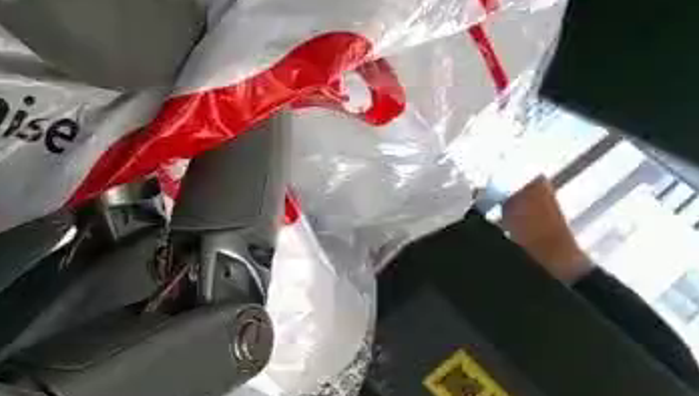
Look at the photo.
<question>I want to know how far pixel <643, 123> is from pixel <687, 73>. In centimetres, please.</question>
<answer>4.2 centimetres.</answer>
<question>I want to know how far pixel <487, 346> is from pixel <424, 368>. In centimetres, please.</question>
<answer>2.8 centimetres.</answer>
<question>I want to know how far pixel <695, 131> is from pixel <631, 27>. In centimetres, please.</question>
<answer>8.5 centimetres.</answer>
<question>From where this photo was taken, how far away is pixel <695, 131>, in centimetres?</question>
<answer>51.4 centimetres.</answer>
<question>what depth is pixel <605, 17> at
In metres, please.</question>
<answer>0.570 metres.</answer>
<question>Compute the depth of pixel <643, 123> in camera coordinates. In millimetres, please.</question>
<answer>523 millimetres.</answer>
